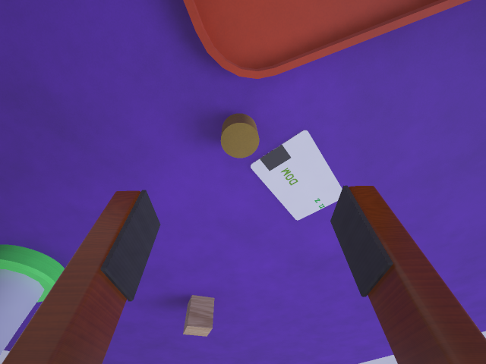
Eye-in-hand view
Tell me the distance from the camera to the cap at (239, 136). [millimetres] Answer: 145
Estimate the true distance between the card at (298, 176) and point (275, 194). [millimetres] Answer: 27
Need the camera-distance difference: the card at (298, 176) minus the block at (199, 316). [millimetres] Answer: -99
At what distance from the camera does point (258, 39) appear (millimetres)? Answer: 126
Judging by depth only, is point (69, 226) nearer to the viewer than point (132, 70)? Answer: Nope.
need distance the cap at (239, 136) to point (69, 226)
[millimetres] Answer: 202
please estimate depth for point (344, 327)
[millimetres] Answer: 400
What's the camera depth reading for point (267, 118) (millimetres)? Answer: 157
